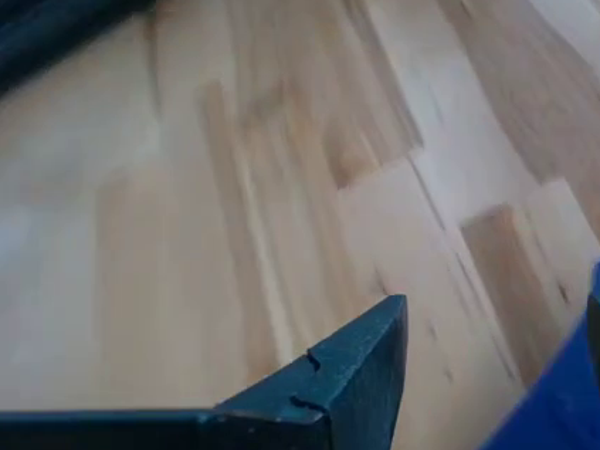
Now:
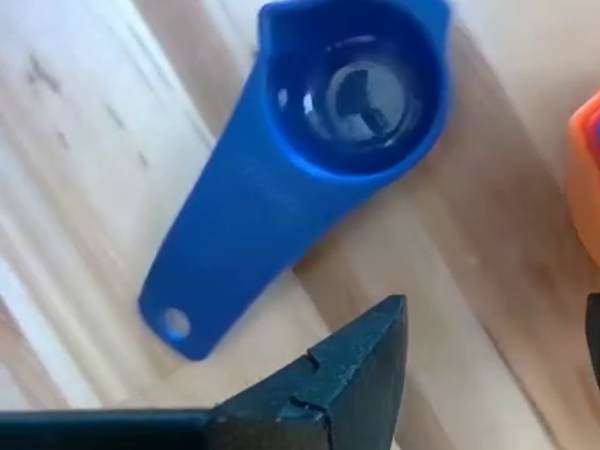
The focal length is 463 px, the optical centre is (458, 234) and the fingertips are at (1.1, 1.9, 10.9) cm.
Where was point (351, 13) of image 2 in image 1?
out of view
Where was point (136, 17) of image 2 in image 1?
[466, 253]
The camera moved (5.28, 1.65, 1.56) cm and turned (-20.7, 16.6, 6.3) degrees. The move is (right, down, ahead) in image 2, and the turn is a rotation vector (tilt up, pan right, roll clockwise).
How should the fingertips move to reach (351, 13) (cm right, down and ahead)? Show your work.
Same point in image 1: out of view, so can't triangulate
Depth by eye ≈ 12.7 cm
Right of the camera = (x − centre x) × depth ÷ focal length = (351 − 458) × 12.7 ÷ 463 = -2.9 cm
Down from the camera = (y − centre y) × depth ÷ focal length = (13 − 234) × 12.7 ÷ 463 = -6.1 cm
Offset = (right, down, depth) − fingertips = (-2.9, -6.1, 12.7) − (1.1, 1.9, 10.9) = (-4.0, -8.0, 1.8) cm
Is that point where the fingertips would close? no
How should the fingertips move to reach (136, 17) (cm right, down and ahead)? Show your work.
Same point in image 1: (466, 253)
Lens distortion: small
With the camera's turn undone = (466, 253) rotated by (20.7, -16.6, -6.3) degrees = (316, 84)
Disparity in x = 316 − 136 = 180 px
Pixels from centre = 316 − 458 = -142 px
Depth = (focal length × move right − pixels from centre × move ahead) ÷ disparity = (463 × 5.28 − (-142) × 1.56) ÷ 180 = (2444.64 − (-221.52)) ÷ 180 = 2666.16 ÷ 180 = 14.8 cm
Right of the camera ≈ -10.5 cm
Down from the camera ≈ -7.0 cm
Offset = (right, down, depth) − fingertips = (-10.5, -7.0, 14.8) − (1.1, 1.9, 10.9) = (-11.6, -8.9, 3.9) cm
Is that point where the fingertips would close? no
